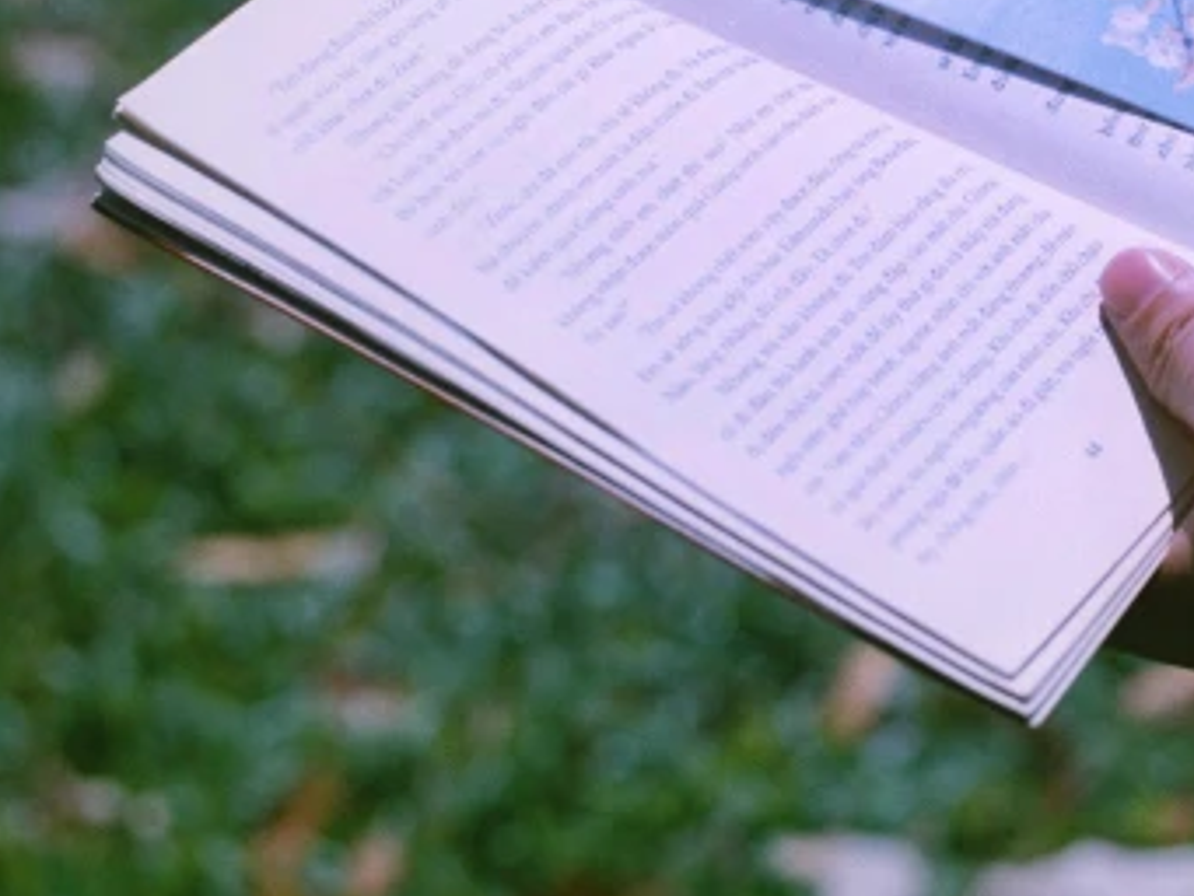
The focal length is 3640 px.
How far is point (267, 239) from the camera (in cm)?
63.2
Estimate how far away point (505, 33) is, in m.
0.67
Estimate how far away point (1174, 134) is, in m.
0.68
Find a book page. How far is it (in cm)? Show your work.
Pixel: (702, 271)
Endpoints: (250, 8), (1153, 523)
Span in pixels = √((1153 - 250)² + (523 - 8)²) = 1040 px
Physical span ≈ 18.2 cm
Depth = focal length · physical span / span in pixels = 3640 · 18.2 / 1040 = 63.7 cm
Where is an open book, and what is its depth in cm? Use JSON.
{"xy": [824, 138], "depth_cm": 66.6}
